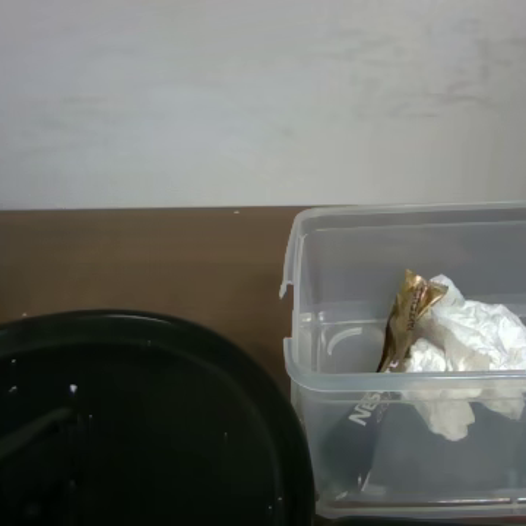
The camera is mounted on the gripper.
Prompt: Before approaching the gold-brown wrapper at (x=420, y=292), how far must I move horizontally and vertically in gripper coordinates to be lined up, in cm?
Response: right: 8.1 centimetres and down: 9.3 centimetres

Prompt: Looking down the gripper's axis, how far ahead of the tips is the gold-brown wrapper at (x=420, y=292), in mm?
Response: 234 millimetres

